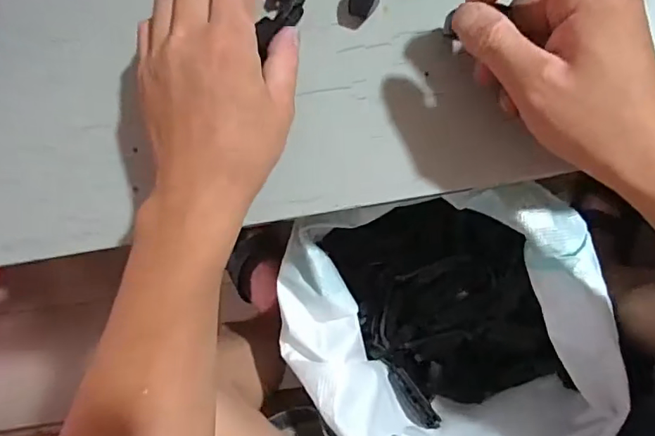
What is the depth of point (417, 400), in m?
0.507
